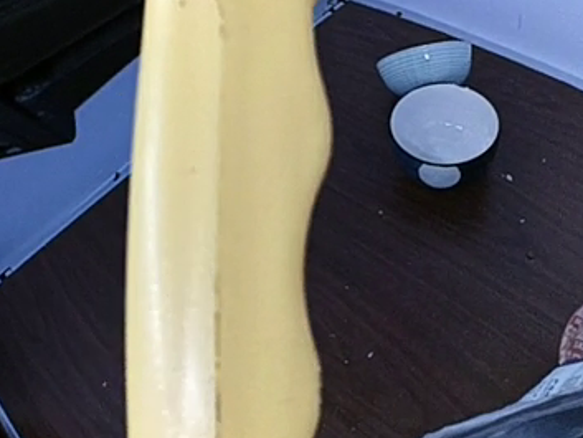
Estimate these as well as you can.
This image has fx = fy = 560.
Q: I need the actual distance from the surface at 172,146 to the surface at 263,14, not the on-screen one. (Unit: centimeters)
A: about 1.9 cm
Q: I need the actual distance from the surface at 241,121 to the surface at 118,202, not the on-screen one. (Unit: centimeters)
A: about 60.8 cm
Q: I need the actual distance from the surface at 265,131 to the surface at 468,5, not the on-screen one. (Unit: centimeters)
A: about 72.1 cm
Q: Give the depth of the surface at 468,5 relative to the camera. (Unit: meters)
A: about 0.687 m
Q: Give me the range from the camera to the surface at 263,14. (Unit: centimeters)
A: about 6.3 cm
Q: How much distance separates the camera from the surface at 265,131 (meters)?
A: about 0.063 m
